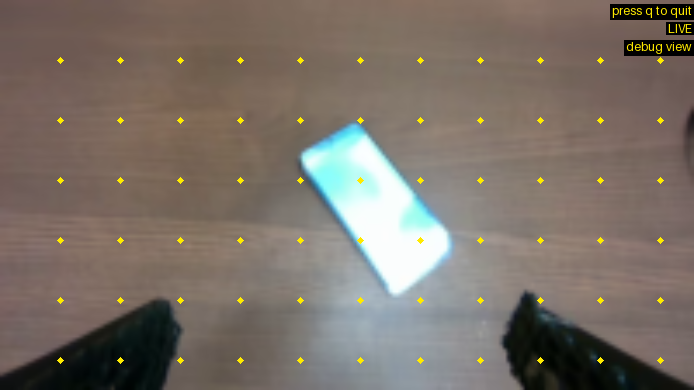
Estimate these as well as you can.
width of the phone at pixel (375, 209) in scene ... 0.075 metres
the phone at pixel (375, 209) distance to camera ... 0.332 metres
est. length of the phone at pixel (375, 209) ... 0.161 metres
